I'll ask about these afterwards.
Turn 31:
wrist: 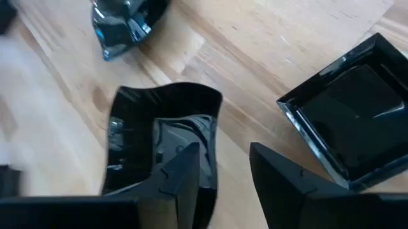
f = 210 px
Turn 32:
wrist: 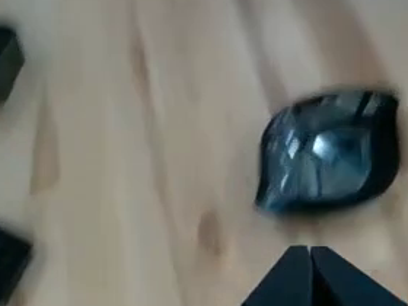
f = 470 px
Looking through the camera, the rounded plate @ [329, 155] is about 277 mm away.
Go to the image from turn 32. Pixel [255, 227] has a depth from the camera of 310 mm.
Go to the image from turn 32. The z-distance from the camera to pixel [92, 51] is 456 mm.
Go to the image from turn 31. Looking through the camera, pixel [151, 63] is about 185 mm away.
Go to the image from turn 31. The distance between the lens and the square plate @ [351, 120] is 111 mm.
